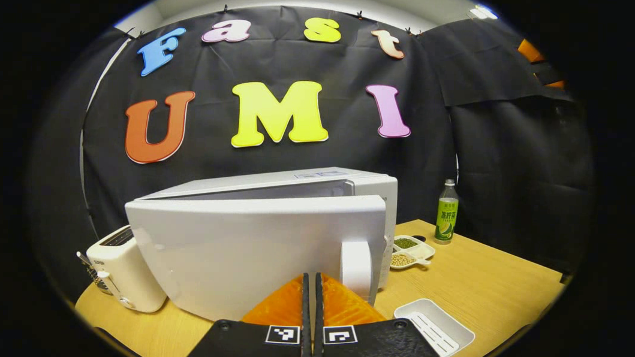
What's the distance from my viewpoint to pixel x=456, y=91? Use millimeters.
697
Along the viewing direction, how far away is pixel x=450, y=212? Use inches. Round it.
16
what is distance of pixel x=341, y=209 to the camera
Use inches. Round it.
5
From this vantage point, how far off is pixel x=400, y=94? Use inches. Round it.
29
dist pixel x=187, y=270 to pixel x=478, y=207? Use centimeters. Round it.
105
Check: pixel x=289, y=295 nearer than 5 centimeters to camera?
no
